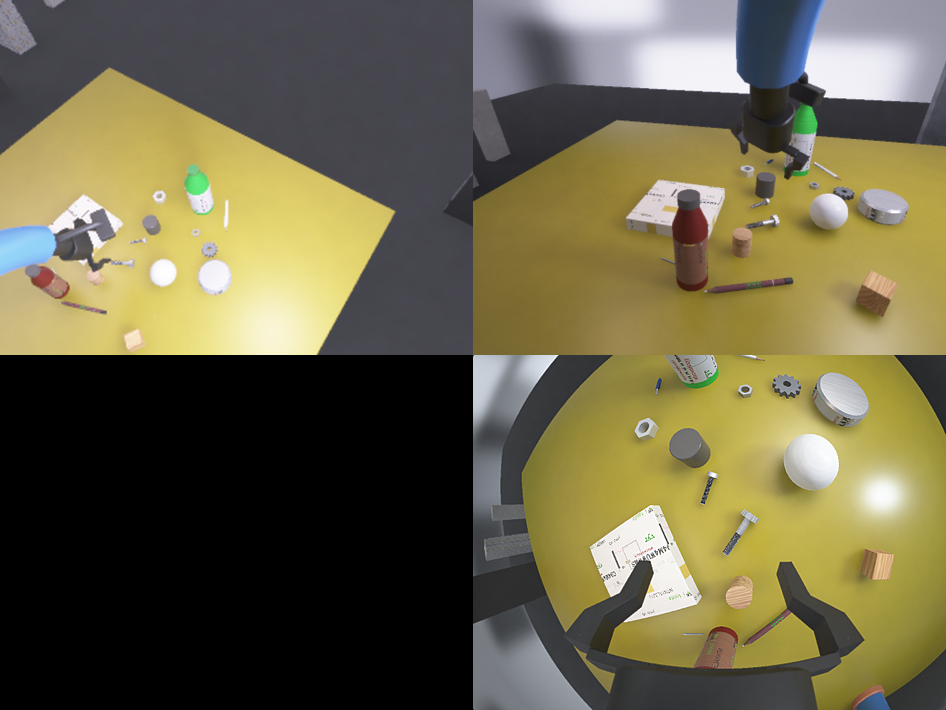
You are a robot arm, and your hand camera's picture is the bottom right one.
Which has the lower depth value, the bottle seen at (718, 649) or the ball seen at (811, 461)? the ball
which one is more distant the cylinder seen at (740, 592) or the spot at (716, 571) the spot at (716, 571)
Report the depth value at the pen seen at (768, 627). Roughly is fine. approximately 23 centimetres
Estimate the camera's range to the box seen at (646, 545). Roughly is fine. approximately 25 centimetres
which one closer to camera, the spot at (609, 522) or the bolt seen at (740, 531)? the bolt seen at (740, 531)
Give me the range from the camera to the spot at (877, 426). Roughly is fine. approximately 17 centimetres
